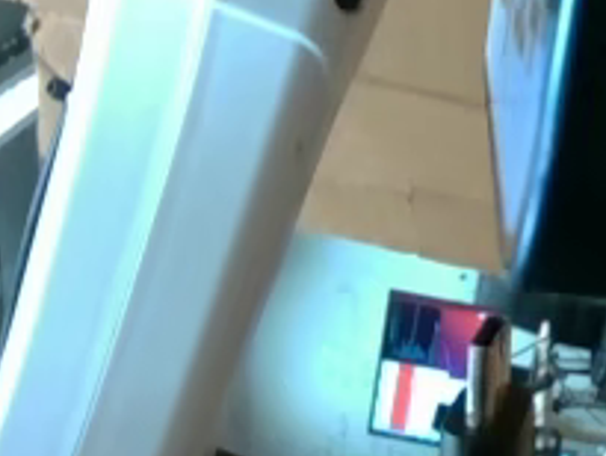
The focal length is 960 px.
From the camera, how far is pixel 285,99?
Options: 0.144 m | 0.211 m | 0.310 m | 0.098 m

0.211 m

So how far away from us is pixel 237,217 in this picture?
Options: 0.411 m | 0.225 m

0.225 m

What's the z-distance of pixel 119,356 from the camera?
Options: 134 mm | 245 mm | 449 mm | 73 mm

245 mm

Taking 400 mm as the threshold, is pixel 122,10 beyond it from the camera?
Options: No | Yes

No

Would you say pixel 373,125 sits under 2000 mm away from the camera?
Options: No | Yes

Yes

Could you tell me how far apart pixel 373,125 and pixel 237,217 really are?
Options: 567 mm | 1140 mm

567 mm

